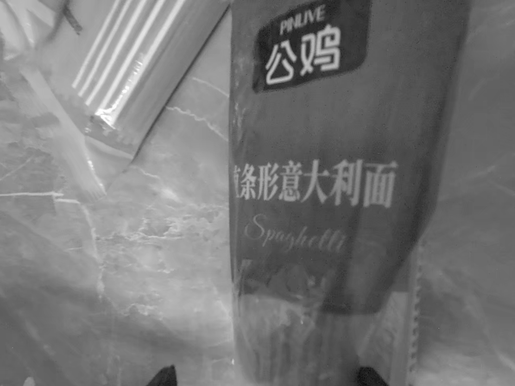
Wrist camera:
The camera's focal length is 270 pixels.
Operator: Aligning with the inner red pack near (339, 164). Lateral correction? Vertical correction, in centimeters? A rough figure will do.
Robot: 2 cm right, 7 cm up
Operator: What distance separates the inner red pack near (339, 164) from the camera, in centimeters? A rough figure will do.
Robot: ~8 cm
